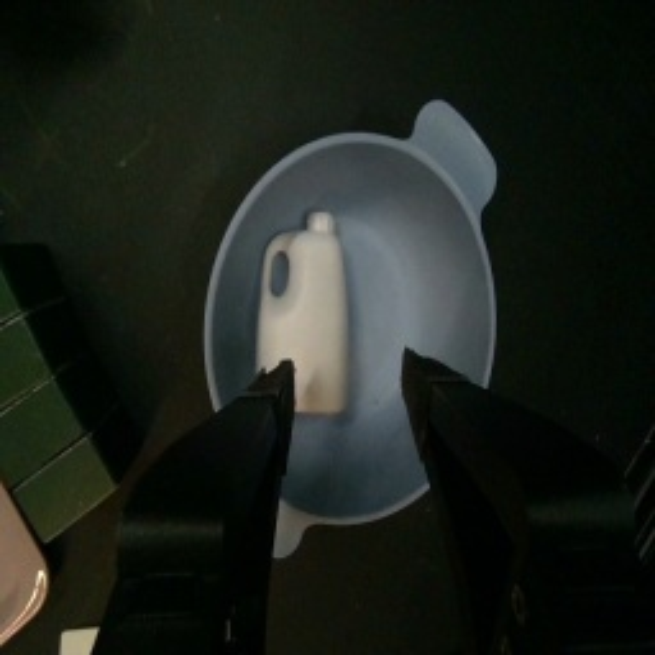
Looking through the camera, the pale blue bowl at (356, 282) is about 206 mm away.
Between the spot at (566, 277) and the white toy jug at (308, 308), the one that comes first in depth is the white toy jug at (308, 308).
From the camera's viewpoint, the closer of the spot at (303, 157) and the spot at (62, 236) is the spot at (303, 157).
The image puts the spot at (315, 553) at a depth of 230 mm.
